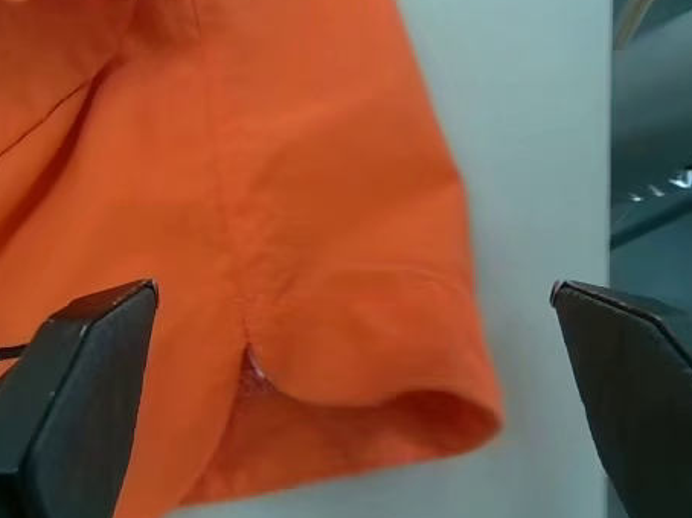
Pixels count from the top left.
- quick check: the surface at (679, 57) or the surface at (494, 291) closer to cam? Use a full sentence.
- Of the surface at (679, 57) and the surface at (494, 291), the camera is closer to the surface at (494, 291).
- does the surface at (270, 453) sit closer to the lens than the surface at (119, 444) does
True or false?
- False.
- Does the surface at (22, 370) appear deeper in the image than the surface at (142, 177)? True or false?
- False.
- What's the distance from my viewpoint to the surface at (285, 227)? Use a full sentence.
- The camera is separated from the surface at (285, 227) by 13.7 cm.
